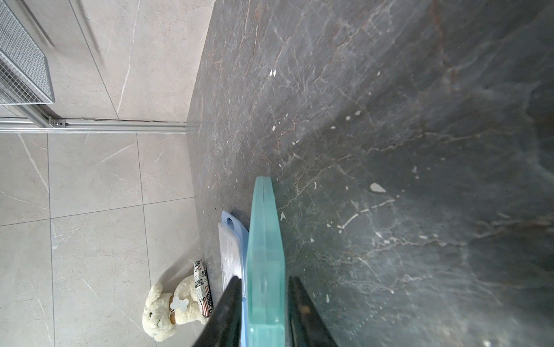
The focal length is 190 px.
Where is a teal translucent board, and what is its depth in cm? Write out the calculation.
Pixel: (268, 319)
Endpoints: (246, 262), (284, 261)
Size in the image = sqrt((284 - 246)^2 + (262 - 261)^2) = 38 px
Actual size: about 1.7 cm
Depth = focal length * actual size / size in the image = 190 * 1.7 / 38 = 8.5 cm
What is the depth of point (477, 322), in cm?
8.5
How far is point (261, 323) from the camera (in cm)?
8.1
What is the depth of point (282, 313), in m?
0.08
